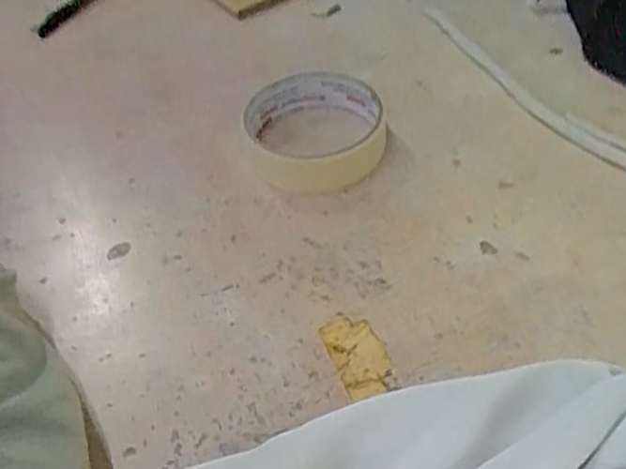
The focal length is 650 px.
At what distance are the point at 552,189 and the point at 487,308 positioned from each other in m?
0.08

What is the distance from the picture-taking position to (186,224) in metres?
0.35

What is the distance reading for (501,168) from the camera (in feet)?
1.17

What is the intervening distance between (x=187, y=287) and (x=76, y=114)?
0.14 metres

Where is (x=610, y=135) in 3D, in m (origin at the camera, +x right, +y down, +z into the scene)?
(0.168, -0.056, 0.366)

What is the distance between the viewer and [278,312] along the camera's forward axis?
12.12 inches

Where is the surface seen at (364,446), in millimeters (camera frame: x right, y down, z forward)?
(19, 79, 243)

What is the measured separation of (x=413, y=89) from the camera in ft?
1.31

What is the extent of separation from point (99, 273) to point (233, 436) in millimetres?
118

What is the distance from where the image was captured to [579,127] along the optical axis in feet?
1.22

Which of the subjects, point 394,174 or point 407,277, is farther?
point 394,174

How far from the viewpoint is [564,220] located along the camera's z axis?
330mm

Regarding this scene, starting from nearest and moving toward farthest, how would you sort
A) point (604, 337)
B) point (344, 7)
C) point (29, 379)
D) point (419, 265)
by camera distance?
point (29, 379) < point (604, 337) < point (419, 265) < point (344, 7)

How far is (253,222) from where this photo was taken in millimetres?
341

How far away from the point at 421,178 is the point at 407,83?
0.08 metres

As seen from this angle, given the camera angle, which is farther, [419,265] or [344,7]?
[344,7]

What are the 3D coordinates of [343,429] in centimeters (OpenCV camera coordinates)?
(1.2, 7.5, 24.9)

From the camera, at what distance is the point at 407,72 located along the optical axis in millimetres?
412

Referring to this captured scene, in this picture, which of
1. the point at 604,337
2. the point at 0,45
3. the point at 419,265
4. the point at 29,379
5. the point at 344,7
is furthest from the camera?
the point at 344,7

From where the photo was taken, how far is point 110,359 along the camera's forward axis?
11.82 inches

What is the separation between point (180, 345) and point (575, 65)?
0.970 feet

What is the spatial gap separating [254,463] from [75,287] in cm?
14.4
